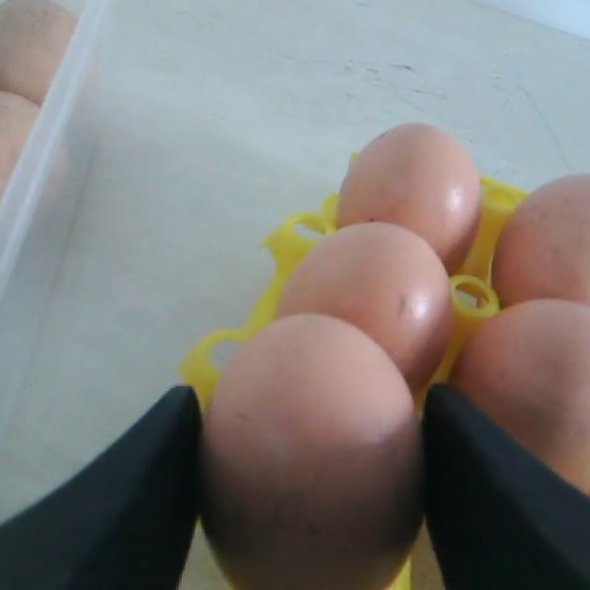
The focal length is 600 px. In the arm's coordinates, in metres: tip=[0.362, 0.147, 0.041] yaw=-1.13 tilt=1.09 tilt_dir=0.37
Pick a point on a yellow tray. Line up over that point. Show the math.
Yellow tray: at (492, 215)
Spot straight below the gripper: (311, 429)
Error right in the image: about 0.046 m
Error up in the image: about 0.061 m
Image right, in the arm's axes = (cos(yaw), sin(yaw)) = (cos(-1.13), sin(-1.13)) = (0.427, -0.904)
Image up, in the arm's axes = (-sin(yaw), cos(yaw)) = (0.904, 0.427)
Move = error right * image right + error up * image up = 0.046 * (0.427, -0.904) + 0.061 * (0.904, 0.427) = (0.075, -0.016) m
New position = tip + move = (0.362, 0.147) + (0.075, -0.016) = (0.437, 0.131) m
Distance to move = sqrt(0.075^2 + (-0.016)^2) = 0.077 m
Already lined up (within 0.02 m)? 0.077 >= 0.02, so no
